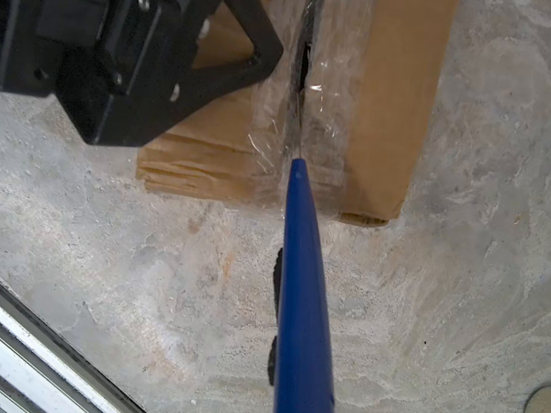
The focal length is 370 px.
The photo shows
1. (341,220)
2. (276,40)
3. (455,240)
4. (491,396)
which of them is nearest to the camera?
(276,40)

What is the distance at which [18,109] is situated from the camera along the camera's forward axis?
286mm

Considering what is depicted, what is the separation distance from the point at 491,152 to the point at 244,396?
337 mm

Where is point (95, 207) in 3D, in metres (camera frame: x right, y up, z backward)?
(-0.140, -0.003, -0.304)

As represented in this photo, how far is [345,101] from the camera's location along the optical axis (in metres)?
0.17

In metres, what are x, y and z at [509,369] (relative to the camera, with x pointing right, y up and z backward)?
(0.285, -0.186, -0.421)

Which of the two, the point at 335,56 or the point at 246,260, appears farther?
the point at 246,260

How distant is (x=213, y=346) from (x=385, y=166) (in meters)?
0.23

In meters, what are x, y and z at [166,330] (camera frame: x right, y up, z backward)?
(-0.095, -0.103, -0.326)

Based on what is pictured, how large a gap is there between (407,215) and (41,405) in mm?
360

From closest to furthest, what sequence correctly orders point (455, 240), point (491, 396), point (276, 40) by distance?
1. point (276, 40)
2. point (455, 240)
3. point (491, 396)

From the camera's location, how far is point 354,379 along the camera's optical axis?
37.4cm

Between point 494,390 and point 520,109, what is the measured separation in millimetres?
305

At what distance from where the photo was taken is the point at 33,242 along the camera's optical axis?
0.975ft

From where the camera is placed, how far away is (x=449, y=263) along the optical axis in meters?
0.38

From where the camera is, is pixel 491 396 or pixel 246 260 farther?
pixel 491 396

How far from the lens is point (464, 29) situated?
1.161ft

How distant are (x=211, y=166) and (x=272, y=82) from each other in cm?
4.4

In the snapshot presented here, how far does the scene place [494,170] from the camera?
0.38 m

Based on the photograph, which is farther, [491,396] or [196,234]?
[491,396]

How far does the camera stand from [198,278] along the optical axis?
32.7 cm

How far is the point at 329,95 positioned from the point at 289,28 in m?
0.03

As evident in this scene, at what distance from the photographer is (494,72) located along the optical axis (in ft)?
1.20
